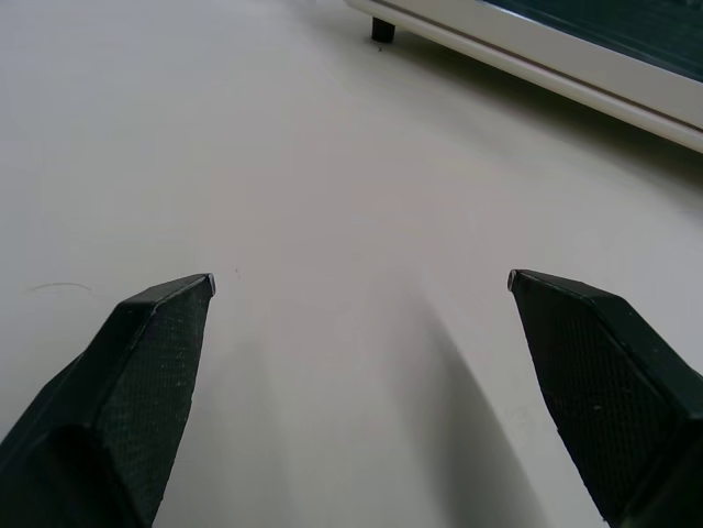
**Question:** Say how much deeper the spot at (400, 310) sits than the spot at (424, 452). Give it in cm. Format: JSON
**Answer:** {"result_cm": 3.3}

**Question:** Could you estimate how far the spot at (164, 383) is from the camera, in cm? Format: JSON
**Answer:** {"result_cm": 7.4}

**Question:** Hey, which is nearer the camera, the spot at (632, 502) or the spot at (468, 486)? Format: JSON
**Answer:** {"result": "spot at (632, 502)"}

